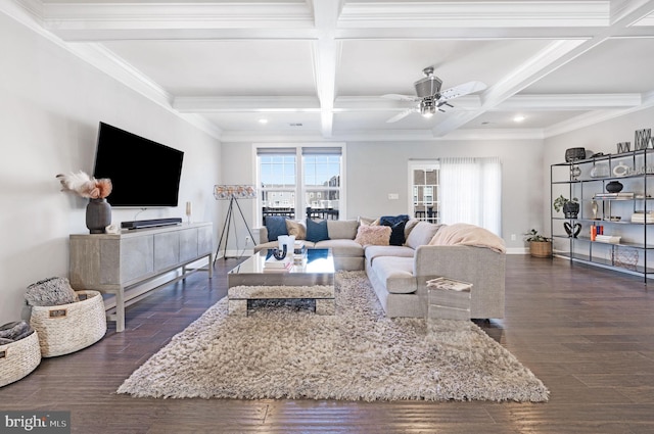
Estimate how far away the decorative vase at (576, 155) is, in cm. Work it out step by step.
Endpoints: (564, 156), (586, 152)
Physical size ≈ 37.5 cm
Size in pixels = √((586 - 564)² + (156 - 152)²) = 22 px
Focal length ≈ 320 px
Depth = focal length · physical size / size in pixels = 320 · 37.5 / 22 = 545.5 cm
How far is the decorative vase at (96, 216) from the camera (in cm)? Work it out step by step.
Endpoints: (98, 198), (98, 233)
Physical size ≈ 30.3 cm
Size in pixels = 233 - 198 = 35 px
Depth = focal length · physical size / size in pixels = 320 · 30.3 / 35 = 277.0 cm
